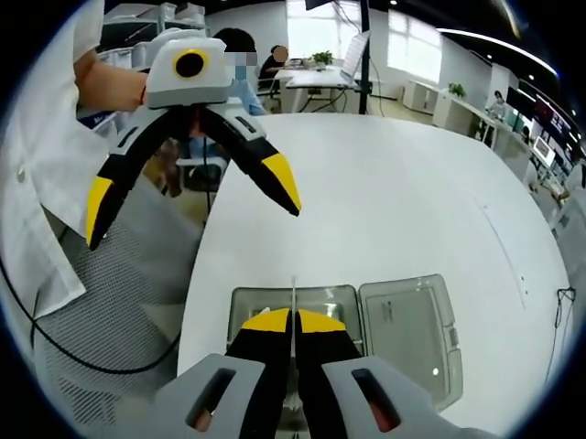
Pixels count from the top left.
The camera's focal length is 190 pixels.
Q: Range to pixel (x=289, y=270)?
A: Pixel (x=289, y=270) sits about 22.9 cm away.
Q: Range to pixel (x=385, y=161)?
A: Pixel (x=385, y=161) sits about 38.1 cm away.
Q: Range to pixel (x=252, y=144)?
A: Pixel (x=252, y=144) sits about 13.9 cm away.
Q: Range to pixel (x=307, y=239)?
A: Pixel (x=307, y=239) sits about 25.8 cm away.
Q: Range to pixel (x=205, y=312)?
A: Pixel (x=205, y=312) sits about 19.4 cm away.
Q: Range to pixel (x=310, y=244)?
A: Pixel (x=310, y=244) sits about 25.2 cm away.
